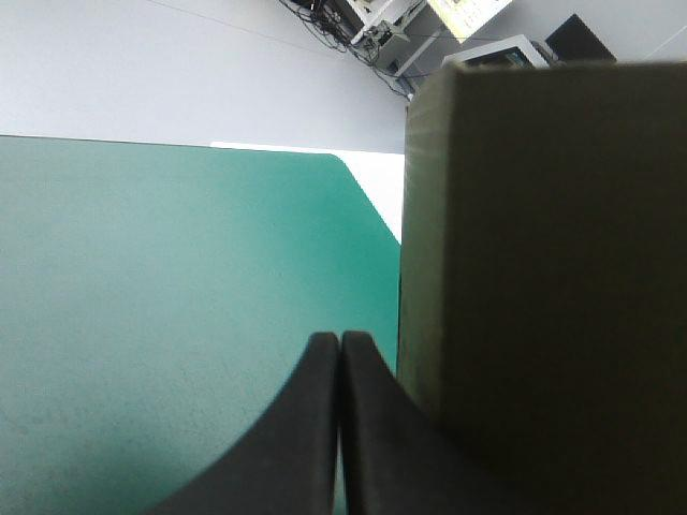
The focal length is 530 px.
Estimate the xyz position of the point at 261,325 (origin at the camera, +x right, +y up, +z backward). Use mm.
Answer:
(-82, -100, -561)

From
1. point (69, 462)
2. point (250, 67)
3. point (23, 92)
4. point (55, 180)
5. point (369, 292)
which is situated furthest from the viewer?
point (250, 67)

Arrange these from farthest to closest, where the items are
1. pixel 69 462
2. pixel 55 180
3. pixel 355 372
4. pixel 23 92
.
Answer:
pixel 23 92
pixel 55 180
pixel 69 462
pixel 355 372

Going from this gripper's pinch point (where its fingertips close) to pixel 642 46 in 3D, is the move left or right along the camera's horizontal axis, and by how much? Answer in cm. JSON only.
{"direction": "right", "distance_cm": 160.8}

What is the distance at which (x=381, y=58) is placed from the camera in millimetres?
3591

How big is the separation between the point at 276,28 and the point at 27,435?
2.788 meters

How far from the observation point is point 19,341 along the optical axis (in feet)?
1.284

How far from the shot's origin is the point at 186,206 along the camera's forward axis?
1.942 ft

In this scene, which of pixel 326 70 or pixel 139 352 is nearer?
pixel 139 352

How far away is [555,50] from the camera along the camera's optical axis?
10.098ft

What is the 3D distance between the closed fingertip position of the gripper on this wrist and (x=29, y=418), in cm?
33.9

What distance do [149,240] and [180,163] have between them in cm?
13.6

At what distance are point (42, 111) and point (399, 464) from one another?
164.7 centimetres

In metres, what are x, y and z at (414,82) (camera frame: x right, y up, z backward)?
(0.516, 1.017, -3.626)

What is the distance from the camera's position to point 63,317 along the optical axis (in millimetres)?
425

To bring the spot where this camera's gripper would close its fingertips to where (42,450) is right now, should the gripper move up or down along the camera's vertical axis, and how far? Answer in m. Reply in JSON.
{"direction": "down", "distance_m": 0.116}

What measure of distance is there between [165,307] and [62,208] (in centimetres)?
12.8

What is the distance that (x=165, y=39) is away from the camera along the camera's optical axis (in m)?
2.076

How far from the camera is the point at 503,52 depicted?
3.046 meters

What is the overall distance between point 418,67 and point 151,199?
3.301 meters

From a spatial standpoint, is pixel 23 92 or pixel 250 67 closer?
pixel 23 92

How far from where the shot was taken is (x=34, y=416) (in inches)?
14.51

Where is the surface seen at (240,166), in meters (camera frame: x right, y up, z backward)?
(-0.131, 0.086, -0.711)

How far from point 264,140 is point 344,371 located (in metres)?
2.094

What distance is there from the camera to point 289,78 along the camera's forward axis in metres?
2.607

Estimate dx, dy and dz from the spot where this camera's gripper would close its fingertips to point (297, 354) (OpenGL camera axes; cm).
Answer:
(-4.6, -10.2, -45.3)

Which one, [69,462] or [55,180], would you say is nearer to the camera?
[69,462]
